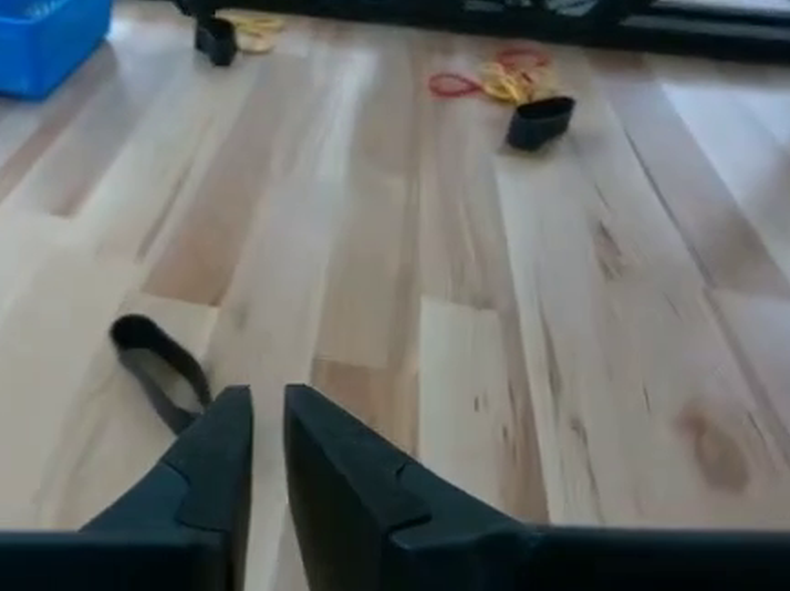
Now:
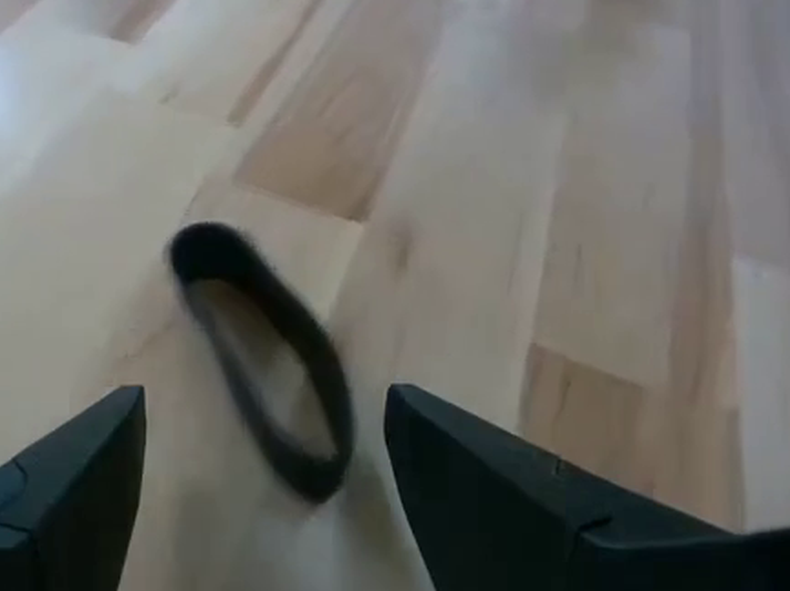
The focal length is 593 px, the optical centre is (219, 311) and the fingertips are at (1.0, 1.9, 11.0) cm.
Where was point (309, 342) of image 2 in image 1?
[193, 373]
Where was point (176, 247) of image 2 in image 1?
[114, 329]
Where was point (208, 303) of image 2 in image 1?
[136, 360]
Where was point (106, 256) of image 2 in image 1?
[71, 344]
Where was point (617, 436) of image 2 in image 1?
[357, 395]
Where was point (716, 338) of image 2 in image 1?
[410, 337]
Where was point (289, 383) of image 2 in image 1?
[184, 394]
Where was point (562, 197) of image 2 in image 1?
[333, 276]
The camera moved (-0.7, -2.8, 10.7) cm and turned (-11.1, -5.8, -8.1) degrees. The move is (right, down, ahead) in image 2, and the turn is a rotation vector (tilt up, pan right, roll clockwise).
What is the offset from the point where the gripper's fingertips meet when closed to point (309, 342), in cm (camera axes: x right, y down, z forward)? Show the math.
Same point in image 1: (193, 373)
Lens distortion: small
With the camera's turn undone = (193, 373) rotated by (11.1, 5.8, 8.1) degrees = (253, 258)
Parallax in y = 258 - 342 = -84 px
Pixels from centre = 258 - 311 = -53 px
Depth = (focal length · move down - pixels from centre · move ahead) / parallax = (593 · (-2.8) - (-53) · 10.7) / (-84) = (-1660.4 - (-567.1)) / (-84) = -1093.3 / (-84) = 13.0 cm
Right of the camera = (x - centre x) · depth / focal length = (309 - 219) · 13.0 / 593 = 2.0 cm
Down from the camera = (y - centre y) · depth / focal length = (342 - 311) · 13.0 / 593 = 0.7 cm
From the fingertips = (right, down, depth) - fingertips = (2.0, 0.7, 13.0) - (1.0, 1.9, 11.0) = (1.0, -1.2, 2.0) cm
If I closed now, would that point be between the fingertips? no
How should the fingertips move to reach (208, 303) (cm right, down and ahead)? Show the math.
Same point in image 1: (136, 360)
Lens distortion: small
With the camera's turn undone = (136, 360) rotated by (11.1, 5.8, 8.1) degrees = (198, 237)
Parallax in y = 237 - 303 = -66 px
Pixels from centre = 237 - 311 = -74 px
Depth = (focal length · move down - pixels from centre · move ahead) / parallax = (593 · (-2.8) - (-74) · 10.7) / (-66) = (-1660.4 - (-791.8)) / (-66) = -868.6 / (-66) = 13.2 cm
Right of the camera = (x - centre x) · depth / focal length = (208 - 219) · 13.2 / 593 = -0.2 cm
Down from the camera = (y - centre y) · depth / focal length = (303 - 311) · 13.2 / 593 = -0.2 cm
From the fingertips = (right, down, depth) - fingertips = (-0.2, -0.2, 13.2) - (1.0, 1.9, 11.0) = (-1.2, -2.1, 2.2) cm
If I closed now, would that point be between the fingertips? no
